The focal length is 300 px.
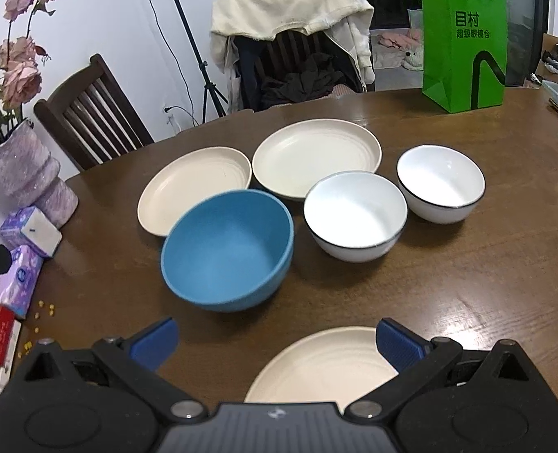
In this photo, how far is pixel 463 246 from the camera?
1.064ft

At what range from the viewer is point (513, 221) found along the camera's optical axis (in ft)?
1.073

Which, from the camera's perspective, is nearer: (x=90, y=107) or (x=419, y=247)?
(x=419, y=247)

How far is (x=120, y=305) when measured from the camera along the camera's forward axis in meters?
0.379

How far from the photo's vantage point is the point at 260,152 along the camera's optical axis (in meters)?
0.485

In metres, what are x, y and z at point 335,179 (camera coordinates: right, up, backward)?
(0.068, 0.057, -0.360)

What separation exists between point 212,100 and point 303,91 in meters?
0.697

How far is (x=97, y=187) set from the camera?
605mm

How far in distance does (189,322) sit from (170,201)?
22.3cm

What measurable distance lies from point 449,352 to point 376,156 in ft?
1.304

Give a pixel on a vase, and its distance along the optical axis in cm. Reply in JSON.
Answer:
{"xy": [28, 176], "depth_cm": 43.7}

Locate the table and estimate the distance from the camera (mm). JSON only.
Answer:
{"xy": [482, 280], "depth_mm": 291}

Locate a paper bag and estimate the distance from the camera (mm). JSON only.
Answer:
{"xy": [464, 43], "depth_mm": 403}

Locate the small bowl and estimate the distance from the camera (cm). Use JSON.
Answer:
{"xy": [441, 184], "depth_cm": 36.8}

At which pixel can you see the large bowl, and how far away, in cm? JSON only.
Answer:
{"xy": [228, 250], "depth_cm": 37.8}

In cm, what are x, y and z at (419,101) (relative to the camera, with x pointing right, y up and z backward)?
(28.9, 26.5, -55.0)

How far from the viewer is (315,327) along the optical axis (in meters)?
0.306

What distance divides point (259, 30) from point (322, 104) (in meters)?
0.713

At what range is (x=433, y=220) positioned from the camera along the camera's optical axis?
32.8cm

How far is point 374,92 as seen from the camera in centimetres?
59.9

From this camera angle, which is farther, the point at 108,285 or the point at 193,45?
the point at 193,45

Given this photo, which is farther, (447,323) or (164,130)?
(164,130)
